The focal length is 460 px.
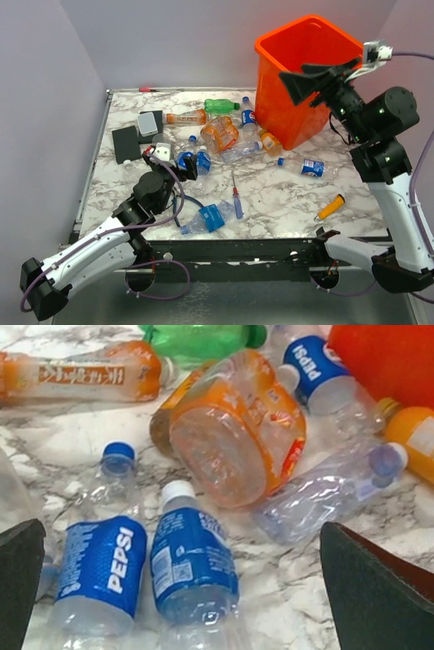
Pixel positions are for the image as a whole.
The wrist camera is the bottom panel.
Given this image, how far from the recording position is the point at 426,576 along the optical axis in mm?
101

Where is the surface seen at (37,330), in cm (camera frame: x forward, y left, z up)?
(54.5, 21.7, 19.0)

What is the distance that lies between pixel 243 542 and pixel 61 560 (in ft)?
0.525

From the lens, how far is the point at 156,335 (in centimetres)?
50.3

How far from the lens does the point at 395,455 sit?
0.468m

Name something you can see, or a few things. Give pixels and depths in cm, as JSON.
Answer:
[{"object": "bottles", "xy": [193, 569], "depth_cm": 33.0}]

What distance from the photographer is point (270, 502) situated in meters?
0.405

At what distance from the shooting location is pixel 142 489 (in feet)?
1.433

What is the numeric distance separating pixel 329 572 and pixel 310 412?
1.335ft

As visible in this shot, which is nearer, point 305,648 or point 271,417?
point 305,648

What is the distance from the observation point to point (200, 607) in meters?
0.329

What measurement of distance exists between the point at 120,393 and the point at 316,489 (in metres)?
0.221

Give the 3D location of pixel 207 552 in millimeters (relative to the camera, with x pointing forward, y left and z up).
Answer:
(342, 7, -47)

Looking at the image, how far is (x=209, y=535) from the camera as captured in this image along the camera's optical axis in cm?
35.6

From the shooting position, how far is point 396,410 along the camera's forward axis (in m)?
0.505

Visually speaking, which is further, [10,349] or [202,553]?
[10,349]

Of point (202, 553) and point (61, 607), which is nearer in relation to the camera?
point (61, 607)

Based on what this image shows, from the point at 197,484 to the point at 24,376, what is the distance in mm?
189
